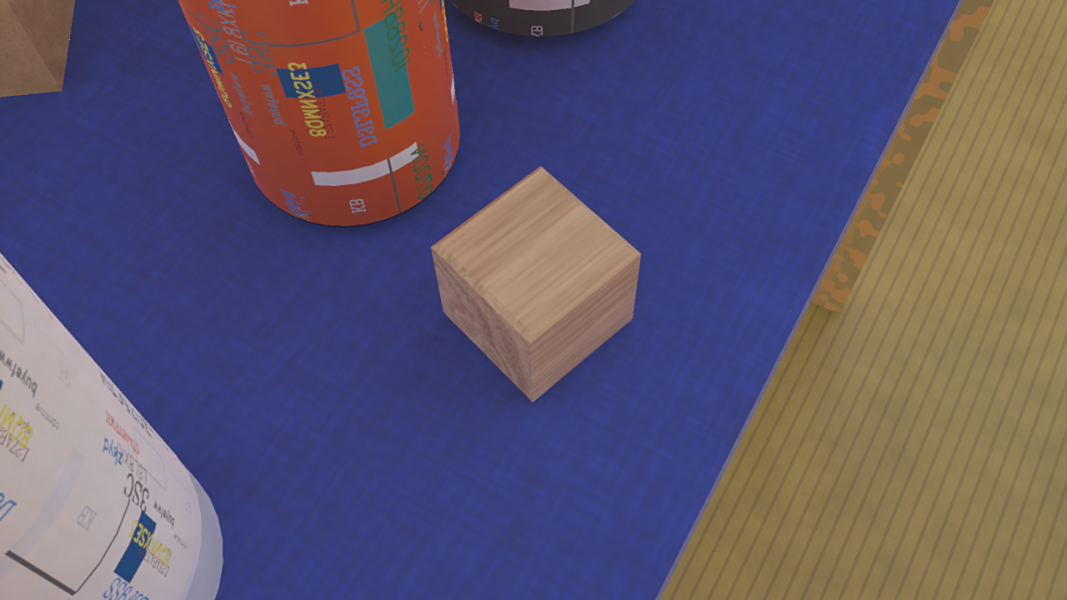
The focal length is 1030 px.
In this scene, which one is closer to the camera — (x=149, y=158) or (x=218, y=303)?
(x=218, y=303)

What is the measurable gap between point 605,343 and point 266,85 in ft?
0.301

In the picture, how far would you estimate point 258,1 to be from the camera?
18.4cm

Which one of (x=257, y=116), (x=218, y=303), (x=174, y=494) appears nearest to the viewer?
(x=174, y=494)

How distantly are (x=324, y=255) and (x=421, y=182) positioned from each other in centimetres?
2.9

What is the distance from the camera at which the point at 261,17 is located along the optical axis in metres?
0.187

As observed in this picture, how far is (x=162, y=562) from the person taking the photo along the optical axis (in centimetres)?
18.0

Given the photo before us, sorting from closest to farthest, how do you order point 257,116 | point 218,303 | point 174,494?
point 174,494, point 257,116, point 218,303

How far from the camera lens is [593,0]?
266 mm

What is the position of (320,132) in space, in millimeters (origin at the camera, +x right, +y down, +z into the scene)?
(-44, -35, 216)

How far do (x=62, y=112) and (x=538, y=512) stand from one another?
0.165m

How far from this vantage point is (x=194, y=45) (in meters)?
0.282

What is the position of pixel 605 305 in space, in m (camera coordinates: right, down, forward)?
(0.015, 0.001, 0.217)

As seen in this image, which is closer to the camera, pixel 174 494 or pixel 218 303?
pixel 174 494

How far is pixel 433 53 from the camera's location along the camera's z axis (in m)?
0.218

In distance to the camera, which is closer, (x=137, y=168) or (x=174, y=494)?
(x=174, y=494)

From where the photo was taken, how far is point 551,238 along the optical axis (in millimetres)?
212

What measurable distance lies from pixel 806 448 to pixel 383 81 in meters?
0.968

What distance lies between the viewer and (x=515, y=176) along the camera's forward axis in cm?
25.8

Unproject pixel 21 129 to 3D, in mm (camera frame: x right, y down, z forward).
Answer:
(-133, -44, 268)

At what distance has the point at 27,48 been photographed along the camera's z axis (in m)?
0.261

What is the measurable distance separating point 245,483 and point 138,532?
0.165 feet

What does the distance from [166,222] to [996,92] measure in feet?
4.295
